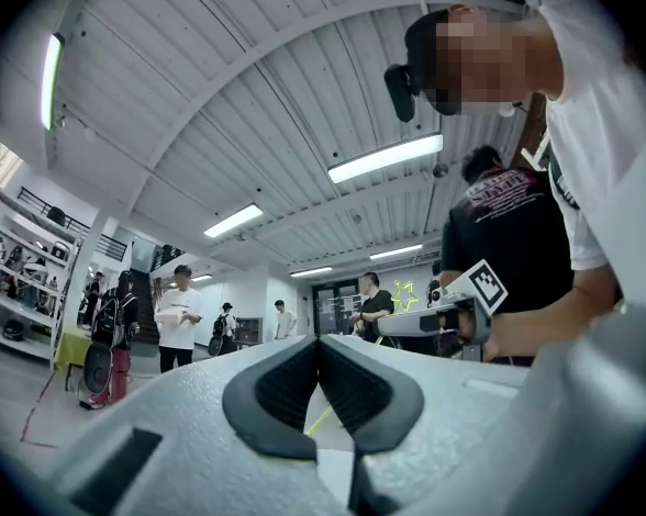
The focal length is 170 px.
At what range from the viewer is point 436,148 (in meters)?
1.308

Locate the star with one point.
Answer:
[404,295]

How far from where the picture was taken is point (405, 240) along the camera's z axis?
12.590 feet

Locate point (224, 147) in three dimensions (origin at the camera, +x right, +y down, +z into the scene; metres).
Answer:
(-1.137, -1.292, 1.536)

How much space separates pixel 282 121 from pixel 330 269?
11.153 ft

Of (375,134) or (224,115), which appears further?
(375,134)

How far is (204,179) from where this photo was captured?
1880mm

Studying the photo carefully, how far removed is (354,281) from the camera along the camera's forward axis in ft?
16.258

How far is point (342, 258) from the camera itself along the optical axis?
4.349 metres

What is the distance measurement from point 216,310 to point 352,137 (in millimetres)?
5293

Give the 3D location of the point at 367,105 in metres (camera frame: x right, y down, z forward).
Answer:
(0.459, -1.523, 1.283)

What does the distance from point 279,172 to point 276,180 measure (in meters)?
0.144

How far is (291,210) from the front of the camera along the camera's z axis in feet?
8.887

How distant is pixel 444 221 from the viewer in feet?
10.738

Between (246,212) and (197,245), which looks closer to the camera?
(246,212)

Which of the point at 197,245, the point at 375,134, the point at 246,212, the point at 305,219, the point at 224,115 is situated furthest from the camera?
the point at 197,245

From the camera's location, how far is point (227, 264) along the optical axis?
402.9 centimetres

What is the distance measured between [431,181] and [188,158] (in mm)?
3276
